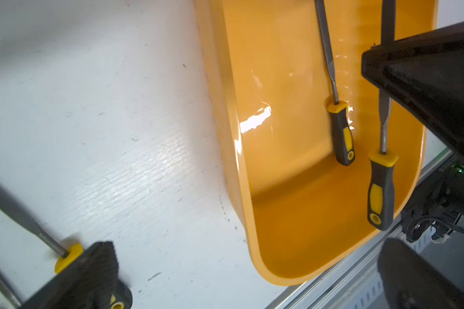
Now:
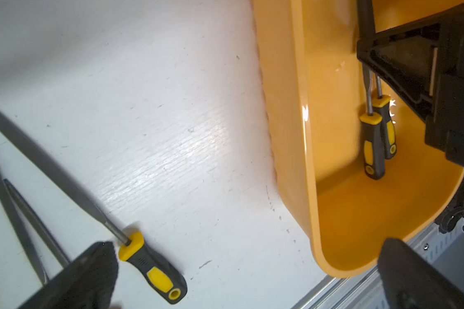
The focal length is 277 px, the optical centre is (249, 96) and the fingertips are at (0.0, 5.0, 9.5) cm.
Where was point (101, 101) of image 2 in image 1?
[34, 109]
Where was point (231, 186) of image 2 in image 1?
[181, 196]
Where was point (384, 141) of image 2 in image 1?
[341, 147]
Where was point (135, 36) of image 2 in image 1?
[70, 43]
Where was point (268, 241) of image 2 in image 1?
[223, 252]
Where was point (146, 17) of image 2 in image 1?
[82, 24]
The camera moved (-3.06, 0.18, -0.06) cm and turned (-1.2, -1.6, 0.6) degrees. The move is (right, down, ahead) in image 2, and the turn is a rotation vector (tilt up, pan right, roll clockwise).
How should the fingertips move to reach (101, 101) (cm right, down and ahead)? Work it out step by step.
Match in image 1: (34, 109)
Lens distortion: small
With the camera's turn undone = (34, 109) rotated by (1.2, 1.6, -0.6) degrees = (46, 105)
Disparity in x = 46 - 101 = -55 px
Pixels from centre = 46 - 249 = -203 px
Depth = (focal length * move right - pixels from centre * move ahead) / disparity = (277 * (-3.06) - (-203) * (-0.06)) / (-55) = (-847.62 - 12.18) / (-55) = -859.8 / (-55) = 15.6 cm
Right of the camera = (x - centre x) * depth / focal length = (101 - 249) * 15.6 / 277 = -8.3 cm
Down from the camera = (y - centre y) * depth / focal length = (101 - 96) * 15.6 / 277 = 0.3 cm
From the fingertips = (right, down, depth) - fingertips = (-8.3, 0.3, 15.6) - (0.0, 5.0, 9.5) = (-8.3, -4.7, 6.1) cm
Between the fingers? no
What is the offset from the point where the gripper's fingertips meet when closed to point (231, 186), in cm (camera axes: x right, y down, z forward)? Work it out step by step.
Match in image 1: (181, 196)
Lens distortion: small
With the camera's turn undone = (181, 196) rotated by (1.2, 1.6, -0.6) degrees = (191, 190)
Disparity in x = 191 - 231 = -40 px
Pixels from centre = 191 - 249 = -58 px
Depth = (focal length * move right - pixels from centre * move ahead) / disparity = (277 * (-3.06) - (-58) * (-0.06)) / (-40) = (-847.62 - 3.48) / (-40) = -851.1 / (-40) = 21.3 cm
Right of the camera ~ -1.4 cm
Down from the camera ~ 6.5 cm
From the fingertips = (right, down, depth) - fingertips = (-1.4, 6.5, 21.3) - (0.0, 5.0, 9.5) = (-1.4, 1.5, 11.8) cm
Between the fingers? no
